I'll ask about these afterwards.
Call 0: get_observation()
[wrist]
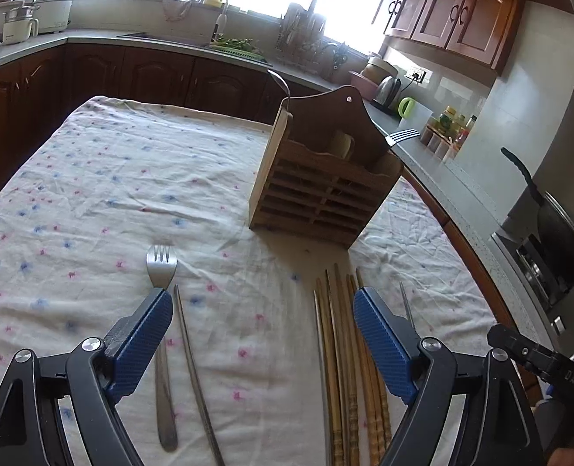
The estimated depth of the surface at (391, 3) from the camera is 113.0 cm.
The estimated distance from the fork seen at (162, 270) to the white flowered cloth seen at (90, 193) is 14.2 cm.
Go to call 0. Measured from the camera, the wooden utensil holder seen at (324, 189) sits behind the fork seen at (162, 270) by 7.9 cm.
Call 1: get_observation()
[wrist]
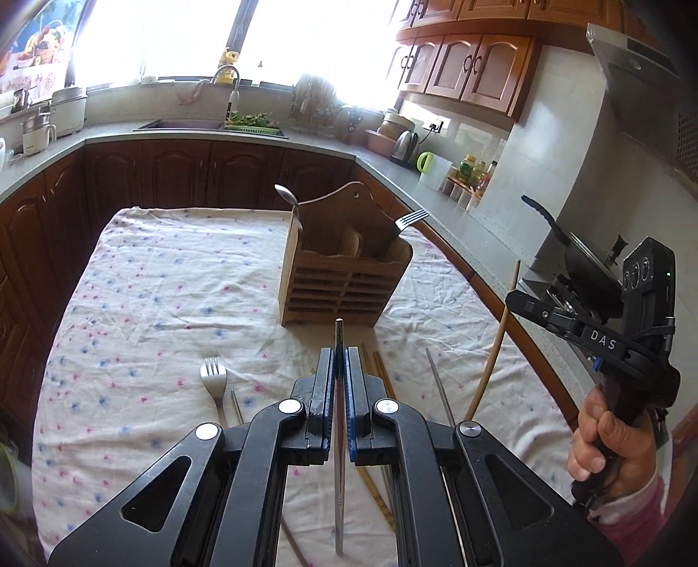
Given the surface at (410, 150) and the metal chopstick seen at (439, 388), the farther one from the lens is the surface at (410, 150).
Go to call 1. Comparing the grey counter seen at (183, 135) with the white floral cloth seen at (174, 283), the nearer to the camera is the white floral cloth.
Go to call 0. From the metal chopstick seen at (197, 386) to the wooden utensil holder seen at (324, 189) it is 22.7 cm.
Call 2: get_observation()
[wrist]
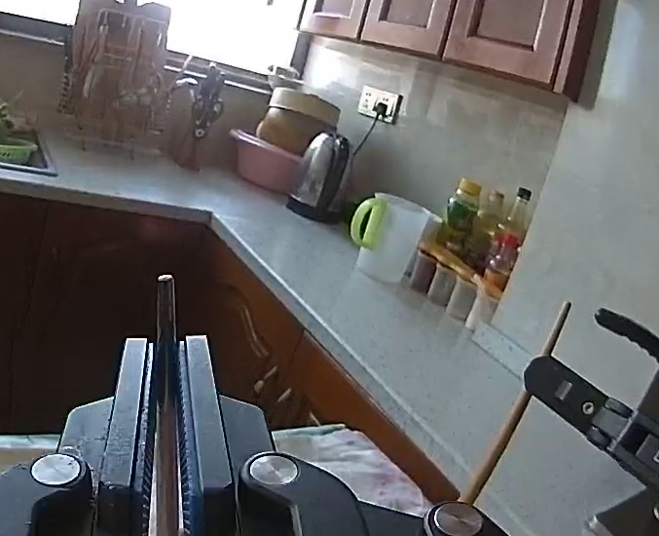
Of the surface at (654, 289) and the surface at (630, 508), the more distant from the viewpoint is the surface at (654, 289).
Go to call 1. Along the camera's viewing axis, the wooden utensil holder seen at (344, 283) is 32.7 cm out.
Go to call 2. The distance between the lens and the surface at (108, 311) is 128.8 cm.
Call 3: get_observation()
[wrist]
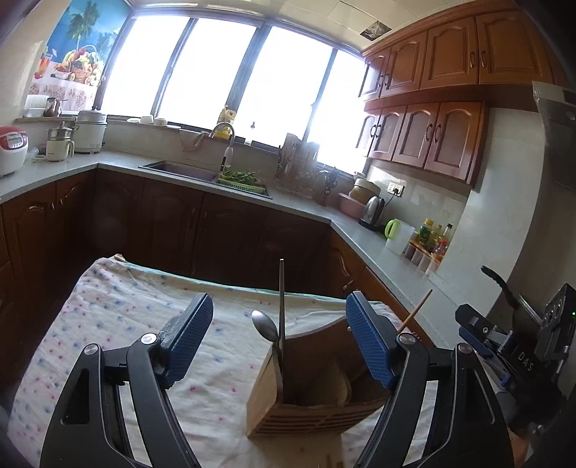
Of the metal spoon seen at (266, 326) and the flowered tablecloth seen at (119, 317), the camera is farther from the flowered tablecloth.
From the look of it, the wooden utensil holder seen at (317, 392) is 20.3 cm from the camera.
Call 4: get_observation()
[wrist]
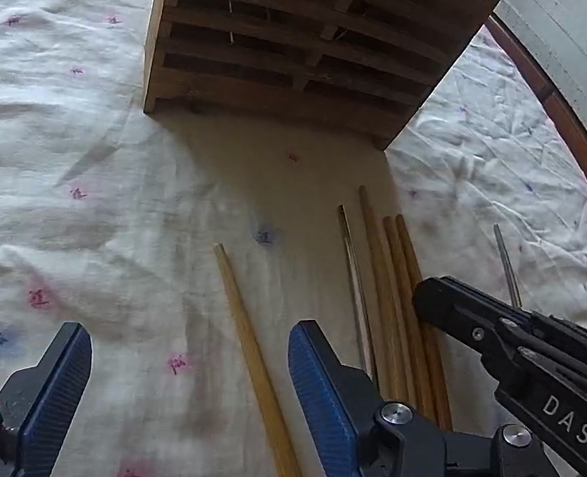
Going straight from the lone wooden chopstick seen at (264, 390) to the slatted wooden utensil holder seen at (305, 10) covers 14.4 cm.
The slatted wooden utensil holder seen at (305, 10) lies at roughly 15.8 cm from the camera.
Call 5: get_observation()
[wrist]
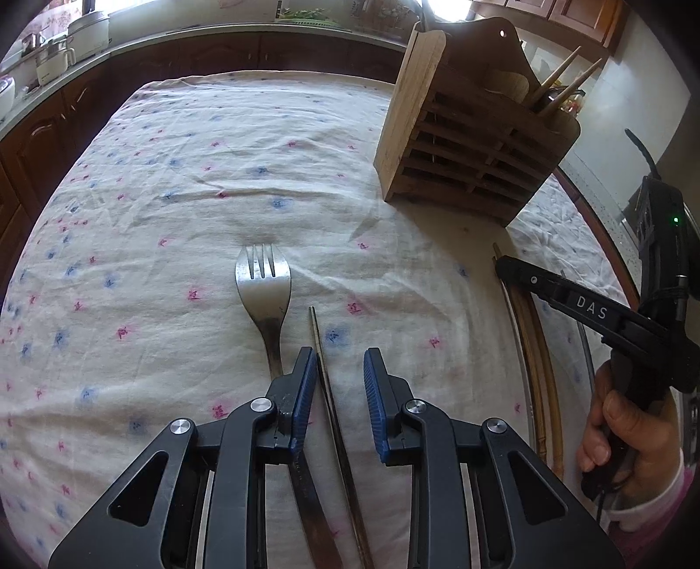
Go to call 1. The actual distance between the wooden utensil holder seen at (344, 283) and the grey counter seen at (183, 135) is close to 113.3 cm.
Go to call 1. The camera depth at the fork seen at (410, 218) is 35.0 cm.
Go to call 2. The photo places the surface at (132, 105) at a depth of 146.7 cm.
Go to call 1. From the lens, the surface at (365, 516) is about 18.4 cm away.
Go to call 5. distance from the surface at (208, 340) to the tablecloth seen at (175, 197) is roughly 11.1 cm
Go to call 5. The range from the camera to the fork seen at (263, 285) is 12.7 cm.
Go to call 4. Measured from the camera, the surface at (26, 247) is 12.9 cm away.
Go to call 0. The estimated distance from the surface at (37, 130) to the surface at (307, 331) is 140.3 cm.
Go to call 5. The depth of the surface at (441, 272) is 17.4 cm.
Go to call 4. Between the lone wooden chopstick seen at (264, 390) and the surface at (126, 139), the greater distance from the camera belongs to the surface at (126, 139).
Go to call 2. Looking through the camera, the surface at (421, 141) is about 159.1 cm away.
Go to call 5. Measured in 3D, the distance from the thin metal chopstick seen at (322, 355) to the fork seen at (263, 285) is 4.4 cm.
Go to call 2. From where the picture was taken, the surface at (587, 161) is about 93.6 cm away.
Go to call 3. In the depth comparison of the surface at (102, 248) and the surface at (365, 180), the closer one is the surface at (102, 248).
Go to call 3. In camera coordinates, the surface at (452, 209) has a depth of 95.6 cm.
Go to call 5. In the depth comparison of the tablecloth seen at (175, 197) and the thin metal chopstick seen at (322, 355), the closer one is the thin metal chopstick.
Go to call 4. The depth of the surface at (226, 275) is 15.8 cm.
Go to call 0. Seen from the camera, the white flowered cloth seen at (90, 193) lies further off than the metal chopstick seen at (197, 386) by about 7.8 cm.
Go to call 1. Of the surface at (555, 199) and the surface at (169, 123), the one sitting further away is the surface at (169, 123).
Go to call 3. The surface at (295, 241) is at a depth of 126.9 cm.
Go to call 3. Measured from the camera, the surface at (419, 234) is 108.4 cm away.
